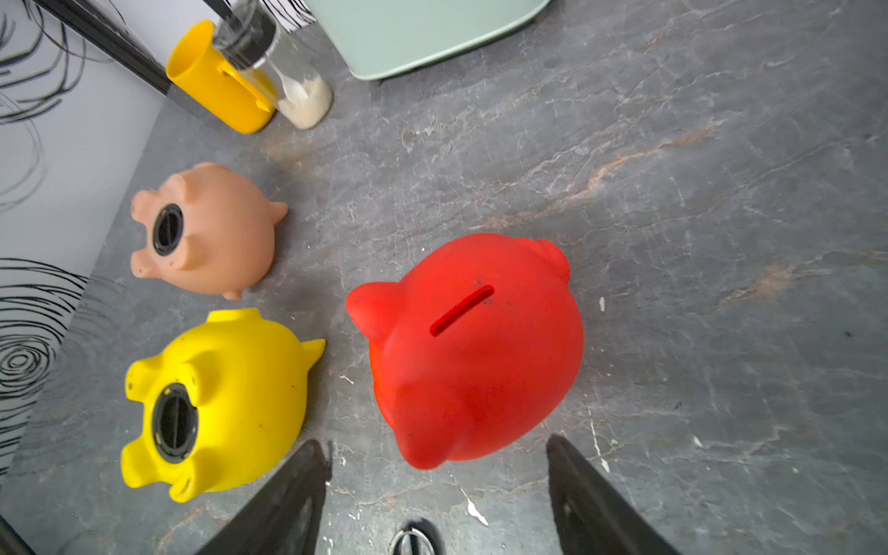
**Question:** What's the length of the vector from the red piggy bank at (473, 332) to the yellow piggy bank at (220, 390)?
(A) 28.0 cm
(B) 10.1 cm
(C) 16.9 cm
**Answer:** C

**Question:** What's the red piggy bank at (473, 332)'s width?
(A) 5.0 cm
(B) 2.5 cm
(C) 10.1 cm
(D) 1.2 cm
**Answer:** C

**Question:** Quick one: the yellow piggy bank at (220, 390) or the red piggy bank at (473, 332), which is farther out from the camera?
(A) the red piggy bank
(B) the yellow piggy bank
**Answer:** B

